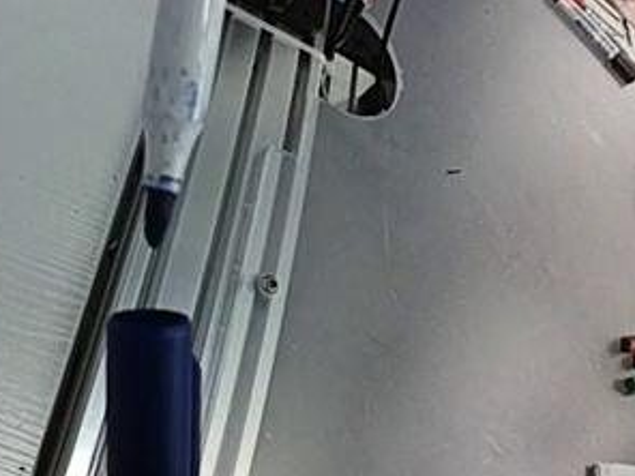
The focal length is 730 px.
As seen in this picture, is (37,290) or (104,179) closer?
(37,290)

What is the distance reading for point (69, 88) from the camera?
14.39 inches

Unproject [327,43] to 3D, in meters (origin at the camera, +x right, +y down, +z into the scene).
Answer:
(0.009, -0.129, 0.481)

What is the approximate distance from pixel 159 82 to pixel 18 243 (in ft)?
0.876

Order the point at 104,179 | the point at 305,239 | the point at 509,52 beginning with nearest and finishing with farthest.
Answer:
the point at 104,179, the point at 305,239, the point at 509,52

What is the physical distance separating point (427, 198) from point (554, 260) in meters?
0.139

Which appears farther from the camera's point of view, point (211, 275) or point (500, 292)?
point (500, 292)

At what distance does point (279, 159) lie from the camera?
0.419 m

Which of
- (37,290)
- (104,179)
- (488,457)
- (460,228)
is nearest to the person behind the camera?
(37,290)

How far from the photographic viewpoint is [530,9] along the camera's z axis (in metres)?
0.685

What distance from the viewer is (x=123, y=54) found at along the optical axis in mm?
393

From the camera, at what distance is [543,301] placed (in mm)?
534

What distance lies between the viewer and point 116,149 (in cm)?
37.1

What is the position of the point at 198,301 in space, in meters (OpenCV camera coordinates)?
(-0.059, 0.032, 0.361)

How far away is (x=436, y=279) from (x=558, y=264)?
14.7cm

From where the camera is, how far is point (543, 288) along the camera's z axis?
1.766 ft

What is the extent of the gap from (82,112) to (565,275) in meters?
0.389

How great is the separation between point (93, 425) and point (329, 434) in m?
0.131

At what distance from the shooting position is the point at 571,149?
2.082 ft

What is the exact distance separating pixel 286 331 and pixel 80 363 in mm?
112

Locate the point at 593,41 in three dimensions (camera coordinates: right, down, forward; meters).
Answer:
(0.309, -0.203, 0.749)

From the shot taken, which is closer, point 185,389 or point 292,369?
point 185,389

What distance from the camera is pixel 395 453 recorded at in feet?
1.334
